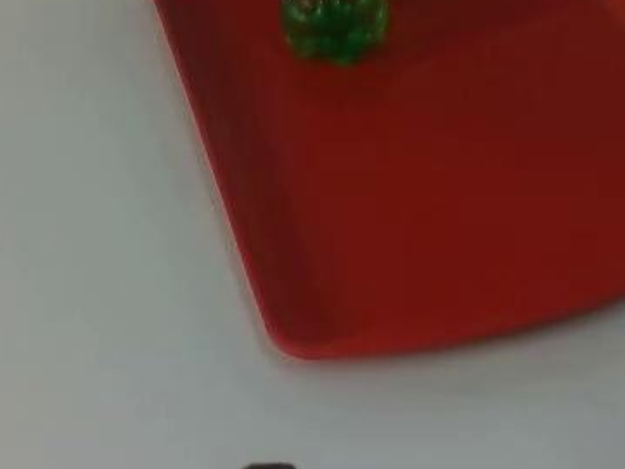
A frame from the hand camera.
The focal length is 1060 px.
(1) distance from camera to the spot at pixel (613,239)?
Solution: Around 49.8cm.
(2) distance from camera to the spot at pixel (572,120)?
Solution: Around 55.1cm.
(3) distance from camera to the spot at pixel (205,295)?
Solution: Around 50.6cm.
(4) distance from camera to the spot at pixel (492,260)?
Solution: Around 49.7cm.
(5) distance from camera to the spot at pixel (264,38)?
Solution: Around 61.9cm.
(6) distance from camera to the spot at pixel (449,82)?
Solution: Around 58.0cm.
